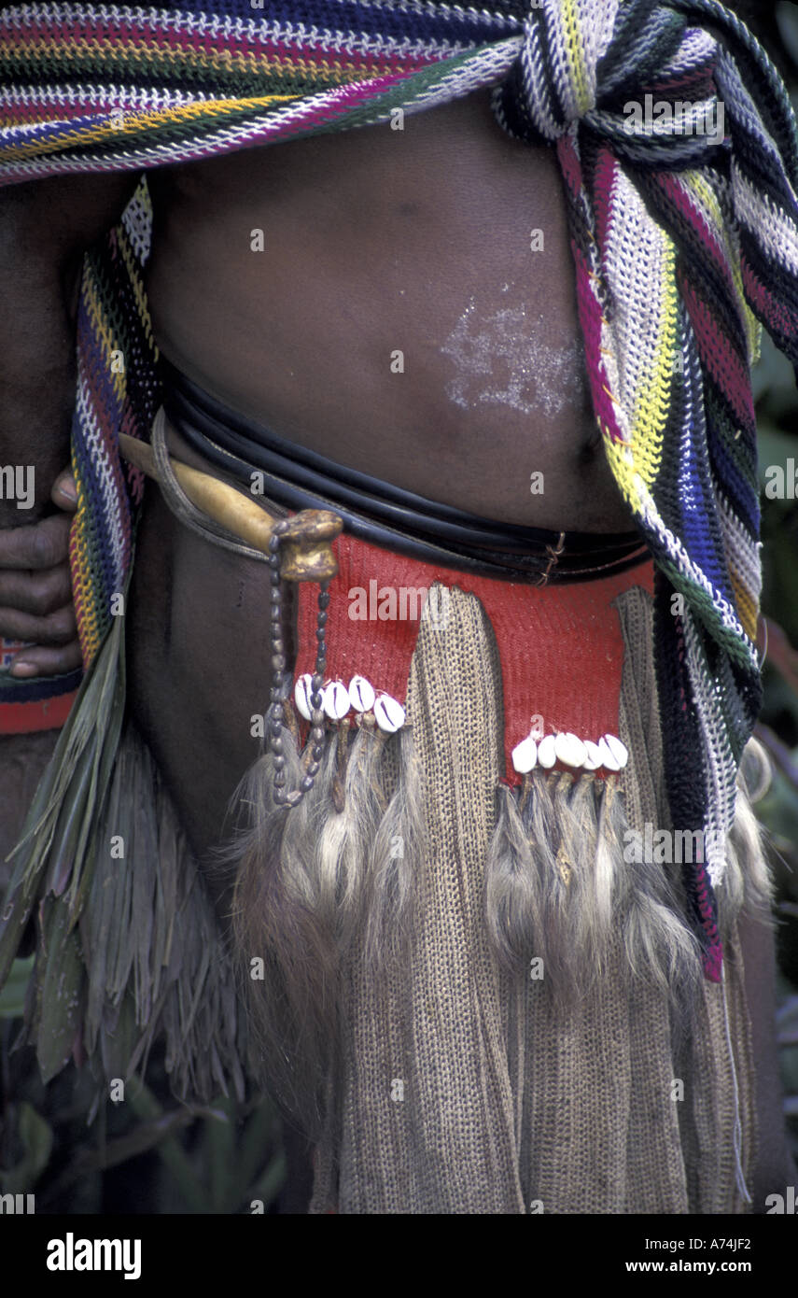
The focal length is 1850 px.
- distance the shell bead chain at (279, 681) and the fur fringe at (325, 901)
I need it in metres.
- 0.136m
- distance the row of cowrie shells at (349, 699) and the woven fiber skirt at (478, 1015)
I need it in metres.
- 0.205m
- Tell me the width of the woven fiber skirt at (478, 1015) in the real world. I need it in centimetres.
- 23.5cm
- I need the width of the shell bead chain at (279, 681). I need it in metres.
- 0.031m
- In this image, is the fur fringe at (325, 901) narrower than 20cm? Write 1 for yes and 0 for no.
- 1
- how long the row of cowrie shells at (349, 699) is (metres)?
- 0.068m
